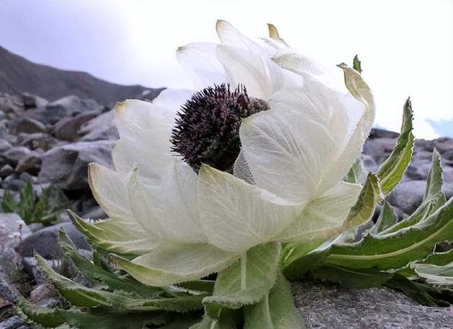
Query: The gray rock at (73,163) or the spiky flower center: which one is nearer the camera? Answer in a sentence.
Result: In the comparison between the gray rock at (73,163) and the spiky flower center, the closer to the camera is the spiky flower center.
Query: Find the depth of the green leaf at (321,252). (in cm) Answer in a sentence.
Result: The green leaf at (321,252) lies at roughly 44.7 centimeters from the camera.
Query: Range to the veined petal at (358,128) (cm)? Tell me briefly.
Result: The veined petal at (358,128) sits 42.4 centimeters from the camera.
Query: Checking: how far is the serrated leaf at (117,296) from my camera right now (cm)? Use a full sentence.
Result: The camera's distance to the serrated leaf at (117,296) comes out to 47.5 centimeters.
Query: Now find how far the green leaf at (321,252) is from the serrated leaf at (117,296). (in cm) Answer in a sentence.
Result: The segment joining the serrated leaf at (117,296) and the green leaf at (321,252) has a length of 10.9 centimeters.
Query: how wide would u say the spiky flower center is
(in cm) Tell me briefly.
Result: For the spiky flower center, the width is 4.7 centimeters.
